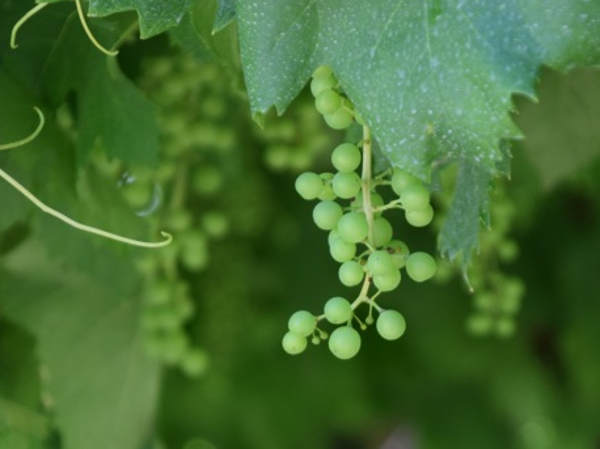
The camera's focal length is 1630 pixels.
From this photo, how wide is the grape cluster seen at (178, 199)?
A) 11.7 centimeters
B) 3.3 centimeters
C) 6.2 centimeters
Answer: C) 6.2 centimeters
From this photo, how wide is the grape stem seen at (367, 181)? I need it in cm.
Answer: 0.4 centimeters.
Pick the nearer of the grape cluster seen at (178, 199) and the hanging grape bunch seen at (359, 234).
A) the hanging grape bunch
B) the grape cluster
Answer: A) the hanging grape bunch
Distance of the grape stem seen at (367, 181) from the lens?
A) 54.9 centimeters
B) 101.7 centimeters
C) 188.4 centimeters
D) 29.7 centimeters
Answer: A) 54.9 centimeters
